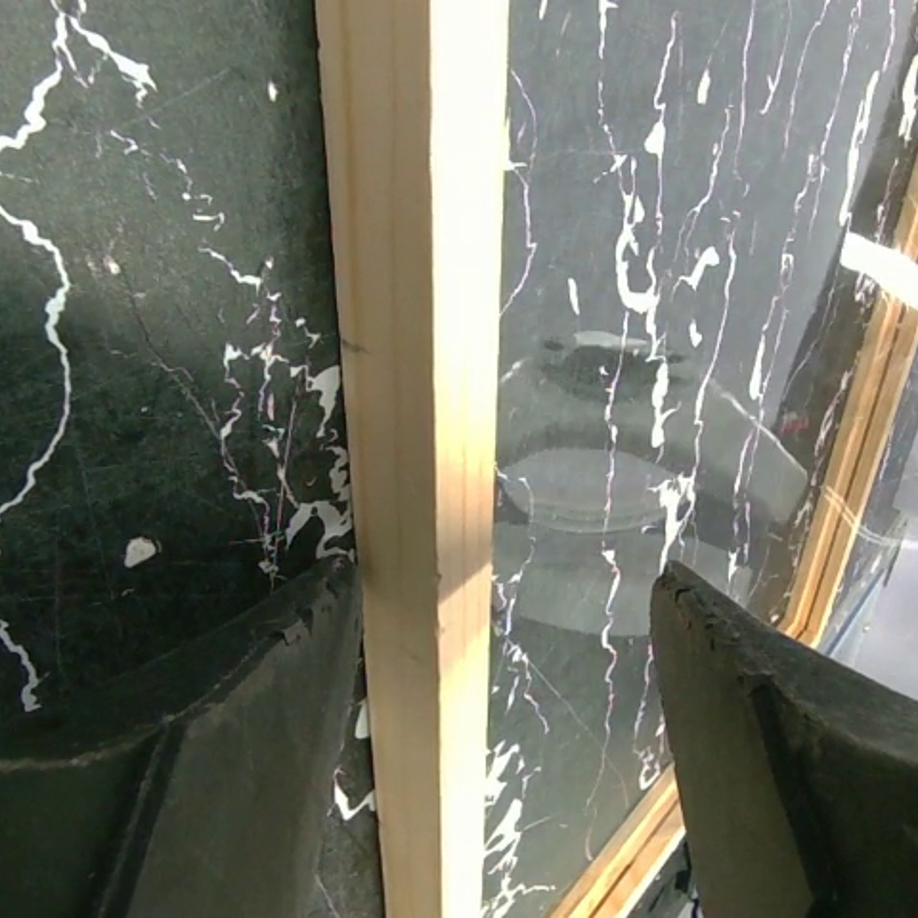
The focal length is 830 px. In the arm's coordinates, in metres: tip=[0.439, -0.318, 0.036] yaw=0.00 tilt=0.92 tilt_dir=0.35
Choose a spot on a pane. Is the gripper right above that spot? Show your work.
Pane: at (716, 129)
Spot straight below the gripper: (491, 561)
Gap right in the picture ≈ 0.108 m
Gap up in the picture ≈ 0.054 m
Picture right, in the arm's axes = (cos(yaw), sin(yaw)) = (cos(0.00), sin(0.00)) = (1.000, 0.000)
Picture up, in the arm's axes = (-sin(yaw), cos(yaw)) = (0.000, 1.000)
Move = gap right × picture right + gap up × picture up = 0.108 × (1.000, 0.000) + 0.054 × (0.000, 1.000) = (0.108, 0.054) m
New position = tip + move = (0.439, -0.318) + (0.108, 0.054) = (0.547, -0.264) m
Distance to move = √(0.108² + 0.054²) = 0.121 m
Lined up (within 0.02 m)? 0.121 ≥ 0.02, so no
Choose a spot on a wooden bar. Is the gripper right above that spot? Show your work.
Wooden bar: at (412, 52)
Spot straight below the gripper: (491, 561)
Gap right in the picture ≈ -0.010 m
Gap up in the picture ≈ 0.084 m
Picture right, in the arm's axes = (cos(yaw), sin(yaw)) = (cos(0.00), sin(0.00)) = (1.000, 0.000)
Picture up, in the arm's axes = (-sin(yaw), cos(yaw)) = (0.000, 1.000)
Move = gap right × picture right + gap up × picture up = -0.010 × (1.000, 0.000) + 0.084 × (0.000, 1.000) = (-0.010, 0.084) m
New position = tip + move = (0.439, -0.318) + (-0.010, 0.084) = (0.429, -0.234) m
Distance to move = √((-0.010)² + 0.084²) = 0.085 m
Lined up (within 0.02 m)? 0.085 ≥ 0.02, so no
